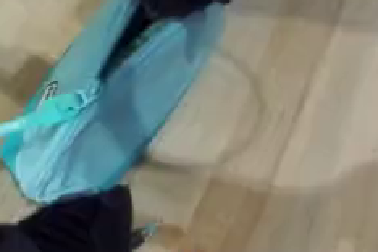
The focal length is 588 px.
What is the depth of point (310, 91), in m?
0.476
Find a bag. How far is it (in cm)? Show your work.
Location: (105, 104)
Opposite edges: (20, 192), (179, 18)
Size in the image = √((179 - 20)² + (192 - 18)²) = 236 px
Real size ≈ 15.0 cm
Depth = focal length · real size / size in the image = 588 · 15.0 / 236 = 37.4 cm
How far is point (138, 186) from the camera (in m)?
0.426
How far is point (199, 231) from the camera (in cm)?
42.0
